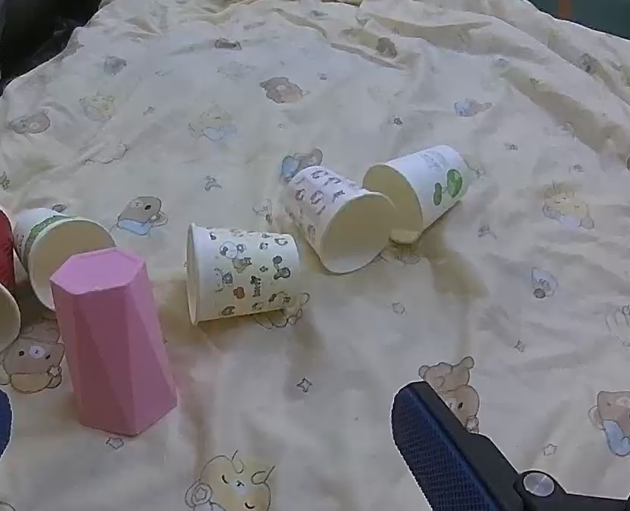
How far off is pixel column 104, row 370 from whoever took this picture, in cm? 22.1cm.
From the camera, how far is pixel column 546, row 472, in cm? 23.4cm.
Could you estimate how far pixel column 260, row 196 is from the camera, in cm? 42.5cm.
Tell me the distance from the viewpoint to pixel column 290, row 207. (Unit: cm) 37.5cm.
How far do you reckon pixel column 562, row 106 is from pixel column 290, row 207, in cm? 46.1cm.
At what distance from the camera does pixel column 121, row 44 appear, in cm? 67.3cm.
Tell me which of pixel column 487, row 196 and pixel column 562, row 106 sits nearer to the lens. Pixel column 487, row 196.
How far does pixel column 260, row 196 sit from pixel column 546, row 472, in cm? 32.7cm.
